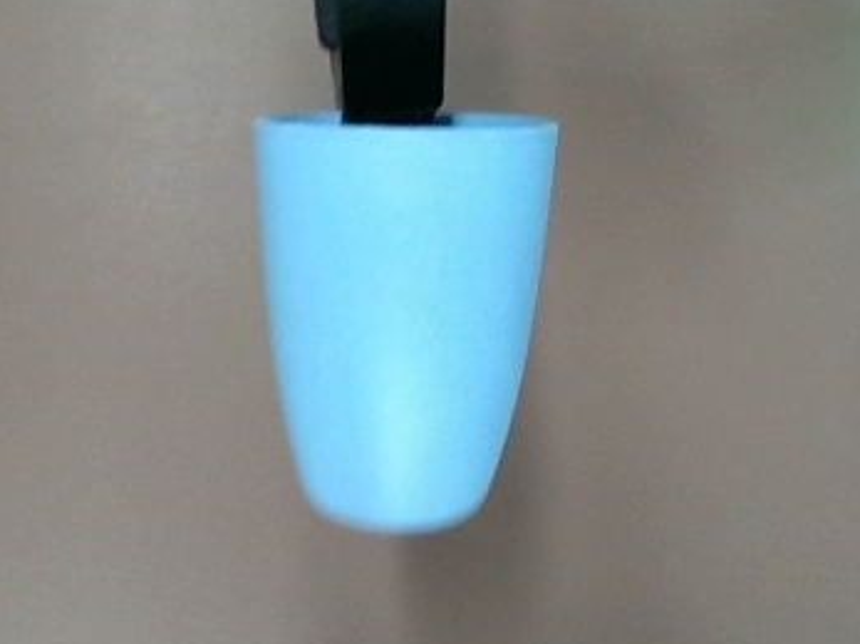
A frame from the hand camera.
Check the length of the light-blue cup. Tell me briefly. Probably 0.128 m.
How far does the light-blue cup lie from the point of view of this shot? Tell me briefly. Its depth is about 0.277 m.
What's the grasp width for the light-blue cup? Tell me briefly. About 0.082 m across.
